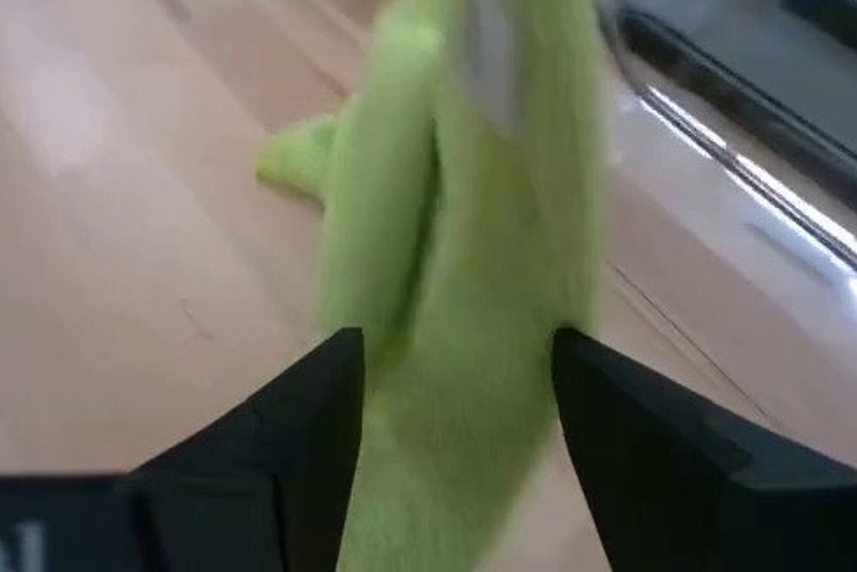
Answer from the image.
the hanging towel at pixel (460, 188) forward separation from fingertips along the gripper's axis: 12 mm
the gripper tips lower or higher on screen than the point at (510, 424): higher
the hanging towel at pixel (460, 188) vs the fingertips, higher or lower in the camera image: higher
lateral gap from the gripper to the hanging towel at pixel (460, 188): left: 3 mm
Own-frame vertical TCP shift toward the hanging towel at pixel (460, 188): up
